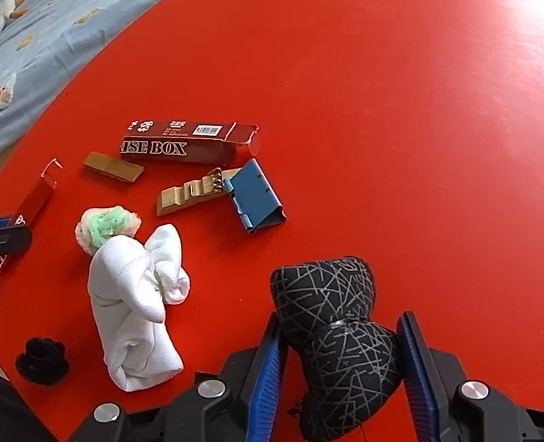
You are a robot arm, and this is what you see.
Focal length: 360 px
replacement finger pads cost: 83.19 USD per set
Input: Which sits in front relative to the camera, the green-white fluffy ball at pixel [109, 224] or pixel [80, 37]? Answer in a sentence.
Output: The green-white fluffy ball at pixel [109, 224] is nearer the lens.
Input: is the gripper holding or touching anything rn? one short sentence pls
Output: It has a black fabric bundle with a pale line pattern between its fingers.
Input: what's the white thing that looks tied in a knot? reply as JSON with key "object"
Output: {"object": "knotted white cloth"}
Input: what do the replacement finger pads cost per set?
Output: 83.19 USD
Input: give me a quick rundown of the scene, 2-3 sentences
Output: A gripper is over a red tabletop, with a black patterned fabric bundle between its fingers. To the left are a knotted white cloth, a green and white fluffy ball and a small black fuzzy item. Further back there's a dark red printed box, some brown pieces and a blue hinged part, with light blue patterned fabric in the top left corner.
